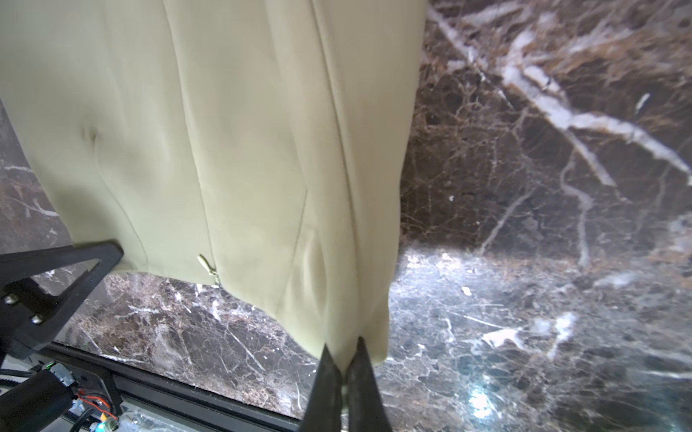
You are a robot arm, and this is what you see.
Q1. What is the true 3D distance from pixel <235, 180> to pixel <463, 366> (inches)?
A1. roughly 6.7 inches

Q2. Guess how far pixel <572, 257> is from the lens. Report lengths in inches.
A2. Somewhere near 4.4 inches.

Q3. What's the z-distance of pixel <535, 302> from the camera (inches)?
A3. 4.8 inches.

